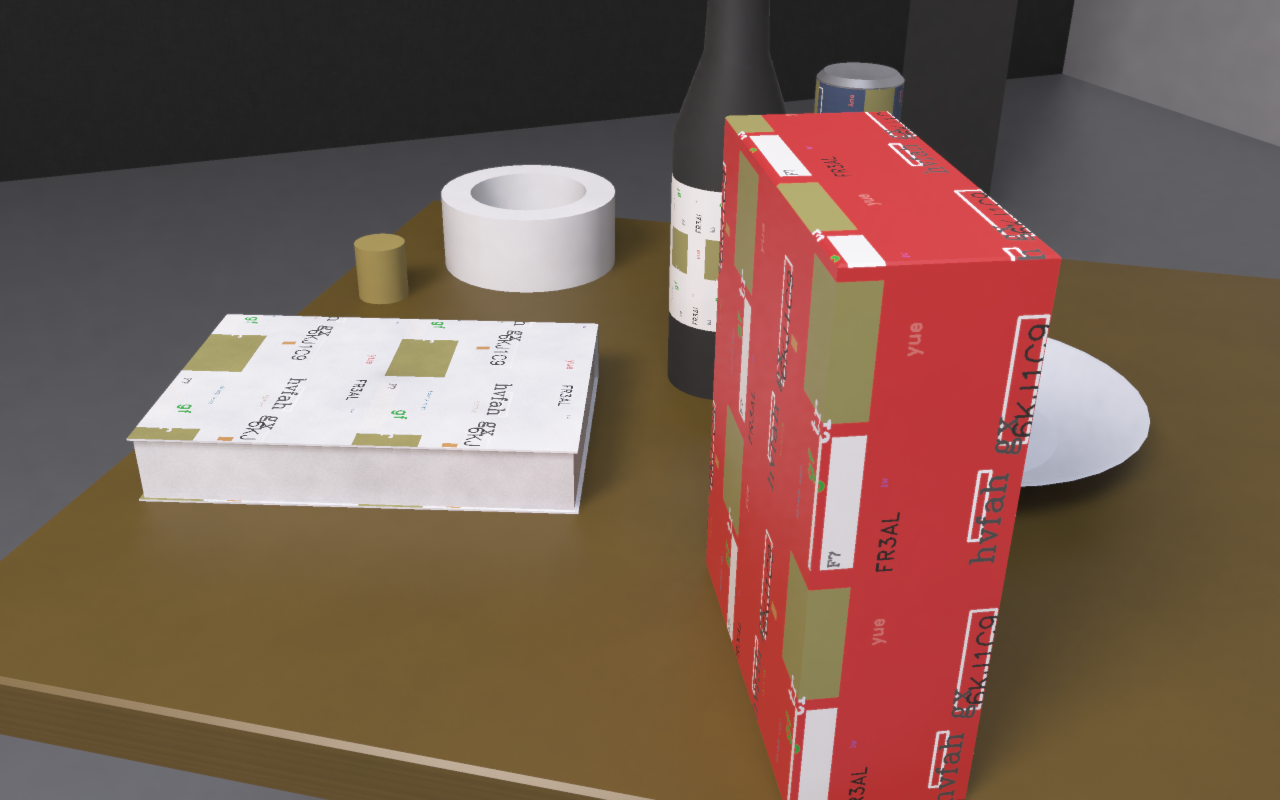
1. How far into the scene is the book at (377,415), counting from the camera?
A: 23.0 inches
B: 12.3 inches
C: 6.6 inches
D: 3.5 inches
A: 23.0 inches
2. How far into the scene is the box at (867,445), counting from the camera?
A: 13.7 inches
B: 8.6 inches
A: 13.7 inches
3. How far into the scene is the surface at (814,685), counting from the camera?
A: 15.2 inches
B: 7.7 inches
A: 15.2 inches
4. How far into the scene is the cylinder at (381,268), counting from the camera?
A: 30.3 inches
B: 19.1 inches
A: 30.3 inches
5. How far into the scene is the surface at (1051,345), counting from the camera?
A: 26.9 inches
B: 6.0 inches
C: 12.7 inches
A: 26.9 inches
